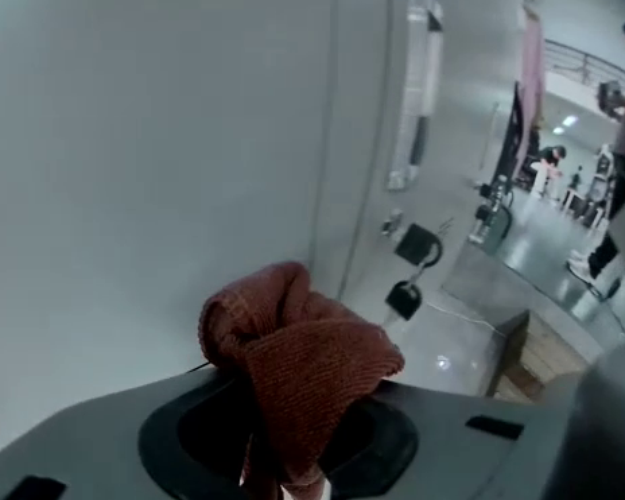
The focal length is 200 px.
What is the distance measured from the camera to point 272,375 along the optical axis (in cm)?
7.3

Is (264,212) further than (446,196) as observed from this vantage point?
No

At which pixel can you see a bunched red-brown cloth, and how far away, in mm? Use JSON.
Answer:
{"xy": [298, 347], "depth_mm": 79}

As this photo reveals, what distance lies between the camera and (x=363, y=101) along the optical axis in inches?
2.69

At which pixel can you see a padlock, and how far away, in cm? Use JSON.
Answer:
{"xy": [412, 247], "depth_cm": 13.0}

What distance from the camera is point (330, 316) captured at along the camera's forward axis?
0.327ft

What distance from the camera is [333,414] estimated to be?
0.065 metres

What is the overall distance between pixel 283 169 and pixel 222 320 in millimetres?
68

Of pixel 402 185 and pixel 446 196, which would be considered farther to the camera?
pixel 446 196

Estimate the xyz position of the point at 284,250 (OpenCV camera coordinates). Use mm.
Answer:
(-11, 0, 82)

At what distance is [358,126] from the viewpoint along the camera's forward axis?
0.073 metres

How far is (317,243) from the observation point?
92 mm

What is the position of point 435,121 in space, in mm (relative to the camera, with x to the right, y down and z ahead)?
(77, -77, 109)

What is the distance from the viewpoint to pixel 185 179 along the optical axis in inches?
1.72

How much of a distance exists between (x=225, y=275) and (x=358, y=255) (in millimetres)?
82

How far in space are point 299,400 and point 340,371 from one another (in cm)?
2.0

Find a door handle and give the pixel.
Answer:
(416,90)

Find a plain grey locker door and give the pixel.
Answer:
(90, 126)

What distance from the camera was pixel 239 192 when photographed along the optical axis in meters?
0.056

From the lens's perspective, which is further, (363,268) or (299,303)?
(363,268)
